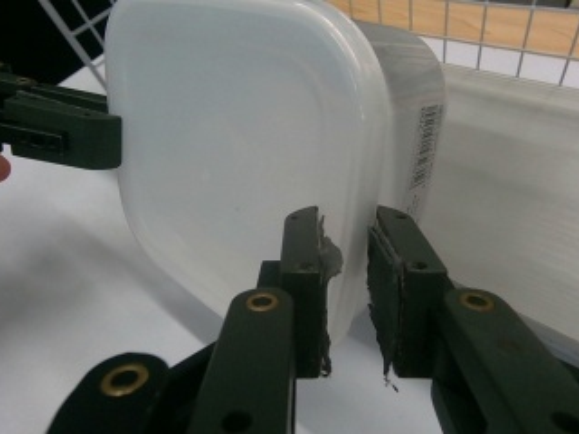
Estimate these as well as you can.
<question>Work out how far the spot at pixel [263, 217] is from the spot at pixel [85, 270].
1) 174 millimeters
2) 670 millimeters
3) 273 millimeters
4) 428 millimeters</question>
<answer>1</answer>
<question>Distance between the spot at pixel [368, 315] and the spot at pixel [560, 250] please
1) 133 millimeters
2) 92 millimeters
3) 45 millimeters
4) 64 millimeters</question>
<answer>2</answer>
<question>Answer this for the image: the spot at pixel [85, 270] closer to the camera than the spot at pixel [263, 217]?
1) Yes
2) No</question>
<answer>2</answer>
<question>Give me the range from the camera to the spot at pixel [33, 319].
1) 503 millimeters
2) 176 millimeters
3) 355 millimeters
4) 250 millimeters</question>
<answer>4</answer>
<question>How distant is the spot at pixel [527, 149] from the spot at pixel [337, 165]?
1) 322 millimeters
2) 40 millimeters
3) 81 millimeters
4) 161 millimeters</question>
<answer>4</answer>
<question>Seen from the camera, which is farther off, the spot at pixel [368, 315] or the spot at pixel [337, 165]?
1) the spot at pixel [337, 165]
2) the spot at pixel [368, 315]</question>
<answer>2</answer>
<question>Which object has the greater depth, the spot at pixel [560, 250] or the spot at pixel [527, 149]?
1) the spot at pixel [527, 149]
2) the spot at pixel [560, 250]</question>
<answer>1</answer>
